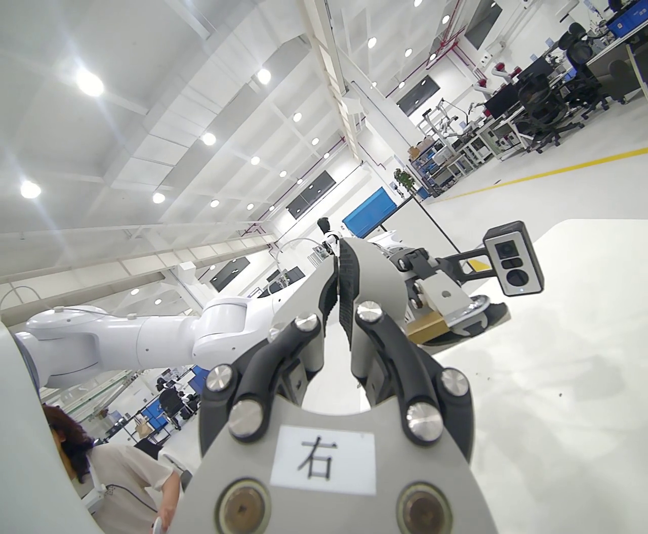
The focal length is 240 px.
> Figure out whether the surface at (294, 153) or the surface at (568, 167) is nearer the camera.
The surface at (568, 167)
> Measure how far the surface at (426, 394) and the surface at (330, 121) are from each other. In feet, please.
21.5 ft
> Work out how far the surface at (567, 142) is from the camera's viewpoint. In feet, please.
9.4 ft
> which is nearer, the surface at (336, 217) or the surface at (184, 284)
The surface at (184, 284)
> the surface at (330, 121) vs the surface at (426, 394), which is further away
The surface at (330, 121)
